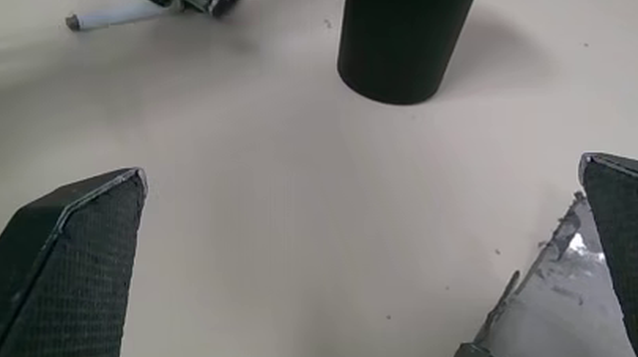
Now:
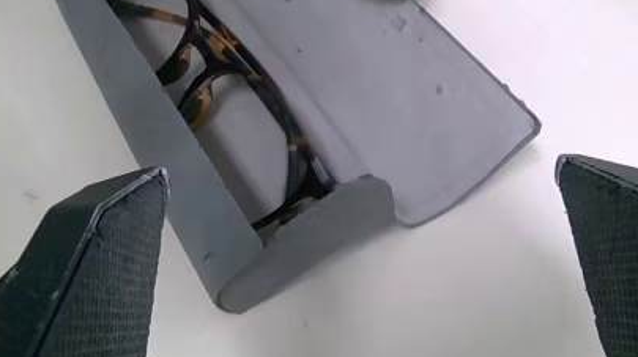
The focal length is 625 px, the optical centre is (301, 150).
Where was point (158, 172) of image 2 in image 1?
on the gripper
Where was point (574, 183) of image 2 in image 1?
on the gripper
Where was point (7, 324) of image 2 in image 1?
on the gripper
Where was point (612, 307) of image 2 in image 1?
on the gripper
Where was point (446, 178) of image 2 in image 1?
out of view
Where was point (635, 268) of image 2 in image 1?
on the gripper
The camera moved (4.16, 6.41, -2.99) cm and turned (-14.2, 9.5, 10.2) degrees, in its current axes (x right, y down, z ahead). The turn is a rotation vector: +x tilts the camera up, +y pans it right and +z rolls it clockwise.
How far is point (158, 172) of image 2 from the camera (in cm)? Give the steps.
Same point in image 1: it moves with the camera, so can't triangulate
Estimated depth ≈ 9.8 cm
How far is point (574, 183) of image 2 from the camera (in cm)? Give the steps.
Same point in image 1: it moves with the camera, so can't triangulate
Estimated depth ≈ 9.7 cm
